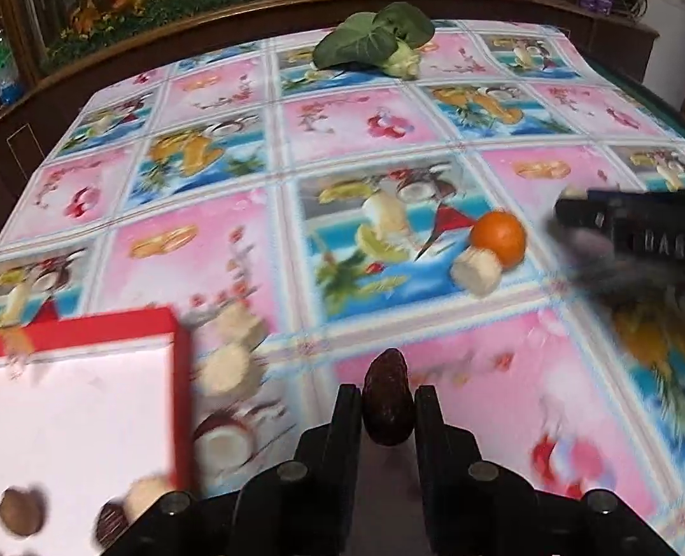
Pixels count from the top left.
Input: Depth estimate for the surface at (174, 284), please. Report lengths in cm.
Output: About 22.5 centimeters.
Input: How do the surface at (588, 525) and the surface at (493, 423) compare, which is closer to the camera?
Output: The surface at (588, 525) is in front.
Input: How far does the surface at (461, 535) lie from the point of view of this shot? Report lengths in cm.
Output: I'd say 6.5 centimeters.
Input: How far is the surface at (97, 428) from me, looking through this camera? Report lengths in cm.
Output: That's 16.1 centimeters.
Input: depth from camera for the surface at (372, 417)
Report lengths in cm.
Output: About 12.2 centimeters from the camera.
